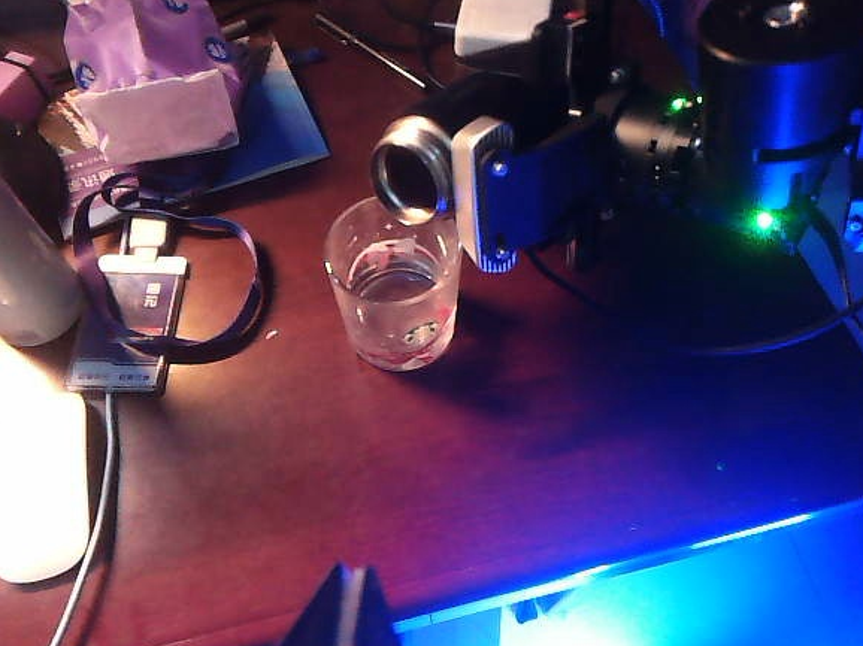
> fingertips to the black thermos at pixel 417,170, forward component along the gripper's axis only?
Approximately 25.6cm.
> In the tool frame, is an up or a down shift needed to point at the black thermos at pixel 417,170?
Down.
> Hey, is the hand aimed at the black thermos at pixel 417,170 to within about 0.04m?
Yes.
